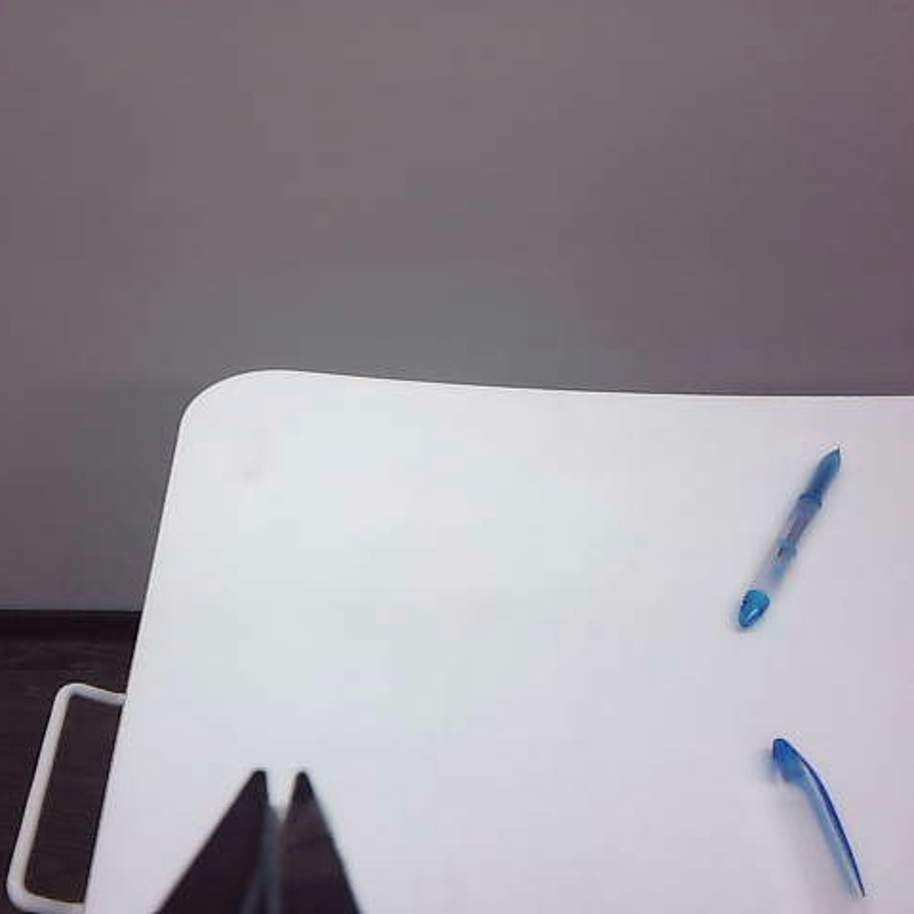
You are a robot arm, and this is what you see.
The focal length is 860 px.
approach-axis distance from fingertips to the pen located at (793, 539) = 25.9 centimetres.
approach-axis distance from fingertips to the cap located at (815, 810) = 13.4 centimetres.
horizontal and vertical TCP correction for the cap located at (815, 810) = Right 16.0 centimetres, then down 16.5 centimetres.
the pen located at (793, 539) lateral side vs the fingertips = Right.
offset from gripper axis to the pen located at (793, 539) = Right 20.0 centimetres, then down 14.0 centimetres.
